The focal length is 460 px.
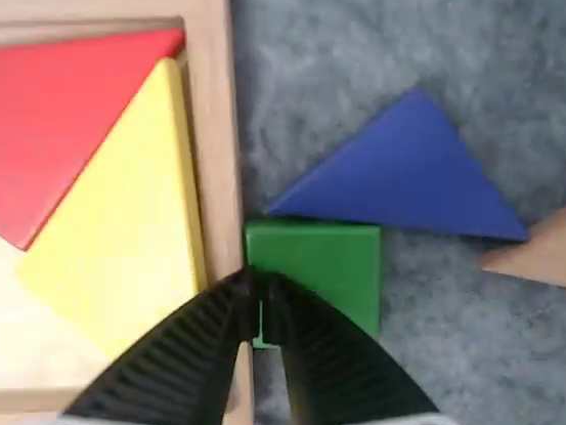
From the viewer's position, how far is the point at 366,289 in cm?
12.2

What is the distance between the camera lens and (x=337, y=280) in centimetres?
12.1

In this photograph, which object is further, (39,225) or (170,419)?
(39,225)

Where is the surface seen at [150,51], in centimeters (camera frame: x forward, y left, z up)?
(10.6, 3.0, 3.7)

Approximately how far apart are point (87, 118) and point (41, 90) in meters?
0.012

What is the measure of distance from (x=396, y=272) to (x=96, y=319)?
0.082 meters

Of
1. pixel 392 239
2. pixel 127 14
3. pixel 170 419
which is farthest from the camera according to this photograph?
pixel 392 239

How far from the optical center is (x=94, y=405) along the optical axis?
3.19 inches

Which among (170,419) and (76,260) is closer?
(170,419)

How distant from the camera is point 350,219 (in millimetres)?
117

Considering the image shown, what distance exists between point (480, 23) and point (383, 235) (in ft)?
0.187

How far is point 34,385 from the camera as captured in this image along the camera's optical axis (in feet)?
0.458

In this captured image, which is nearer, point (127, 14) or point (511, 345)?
point (127, 14)

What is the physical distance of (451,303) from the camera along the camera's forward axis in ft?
0.427

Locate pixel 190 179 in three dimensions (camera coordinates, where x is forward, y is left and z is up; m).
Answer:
(0.114, 0.023, 0.008)

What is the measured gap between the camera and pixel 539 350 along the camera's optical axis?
0.133 metres

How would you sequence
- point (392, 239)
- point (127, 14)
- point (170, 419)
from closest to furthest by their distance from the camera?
point (170, 419)
point (127, 14)
point (392, 239)

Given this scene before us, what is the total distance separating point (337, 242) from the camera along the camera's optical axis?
0.389 feet

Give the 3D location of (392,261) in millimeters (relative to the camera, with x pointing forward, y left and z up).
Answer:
(128, -30, -13)

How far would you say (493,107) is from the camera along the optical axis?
0.116m

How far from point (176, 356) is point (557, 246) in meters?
0.095

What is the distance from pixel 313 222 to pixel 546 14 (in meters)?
0.074
